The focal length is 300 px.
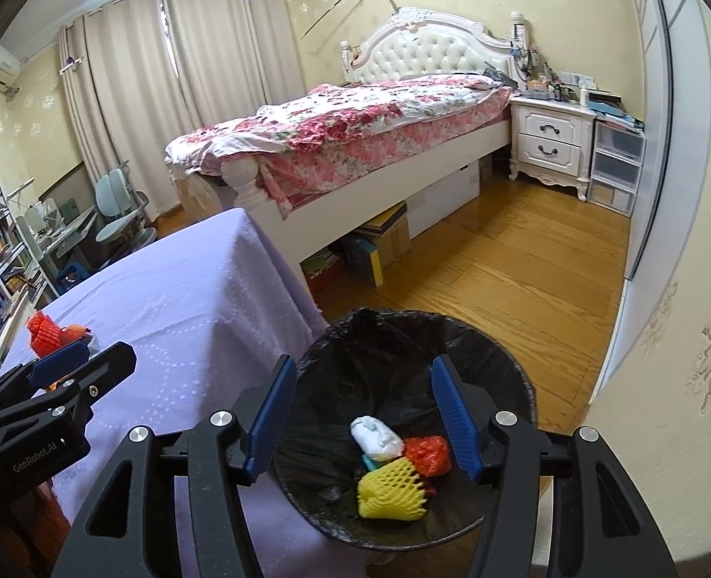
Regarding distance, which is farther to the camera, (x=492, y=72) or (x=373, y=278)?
(x=492, y=72)

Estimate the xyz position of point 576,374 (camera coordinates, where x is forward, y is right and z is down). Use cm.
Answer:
(65.7, 63.8, 25.1)

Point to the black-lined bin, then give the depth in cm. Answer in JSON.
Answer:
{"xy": [518, 386], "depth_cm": 25.2}

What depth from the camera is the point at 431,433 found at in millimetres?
313

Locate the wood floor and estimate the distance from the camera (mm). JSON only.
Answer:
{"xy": [508, 276], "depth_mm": 1016}

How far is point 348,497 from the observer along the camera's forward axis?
258 mm

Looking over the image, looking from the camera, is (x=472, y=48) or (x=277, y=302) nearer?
(x=277, y=302)

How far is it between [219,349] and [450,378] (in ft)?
0.613

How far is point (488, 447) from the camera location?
66mm

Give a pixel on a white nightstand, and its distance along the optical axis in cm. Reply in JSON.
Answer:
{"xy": [551, 137], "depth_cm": 124.1}

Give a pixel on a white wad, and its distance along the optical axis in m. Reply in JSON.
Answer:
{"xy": [376, 436], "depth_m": 0.307}

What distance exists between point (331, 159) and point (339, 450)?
0.756 m

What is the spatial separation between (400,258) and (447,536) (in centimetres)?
110.4

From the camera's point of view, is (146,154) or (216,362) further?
(146,154)

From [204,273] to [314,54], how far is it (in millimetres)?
3624

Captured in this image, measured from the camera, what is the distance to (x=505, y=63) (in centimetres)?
139.1

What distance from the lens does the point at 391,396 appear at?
1.185ft

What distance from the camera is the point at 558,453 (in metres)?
0.060

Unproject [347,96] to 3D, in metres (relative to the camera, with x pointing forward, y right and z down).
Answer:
(1.308, -0.052, -1.002)

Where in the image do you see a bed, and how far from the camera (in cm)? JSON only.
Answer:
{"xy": [364, 122], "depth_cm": 80.8}

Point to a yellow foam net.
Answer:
(391, 491)

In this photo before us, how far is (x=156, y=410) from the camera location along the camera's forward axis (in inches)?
6.33

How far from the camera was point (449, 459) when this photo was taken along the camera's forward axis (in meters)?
0.273
